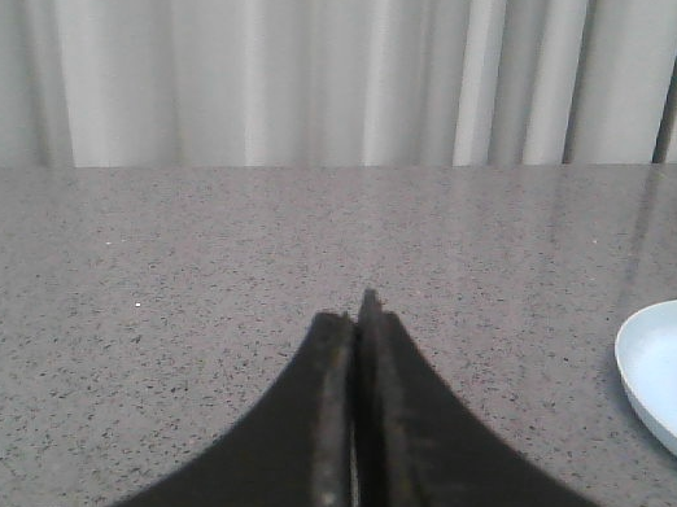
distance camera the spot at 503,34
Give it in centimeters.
66.7 centimeters
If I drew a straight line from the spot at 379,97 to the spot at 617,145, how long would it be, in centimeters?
29.7 centimeters
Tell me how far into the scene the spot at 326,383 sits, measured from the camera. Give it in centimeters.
8.9 centimeters
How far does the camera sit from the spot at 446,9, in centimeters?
65.8 centimeters
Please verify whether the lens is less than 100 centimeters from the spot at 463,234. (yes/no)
yes
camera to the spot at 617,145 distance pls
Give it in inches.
29.2 inches
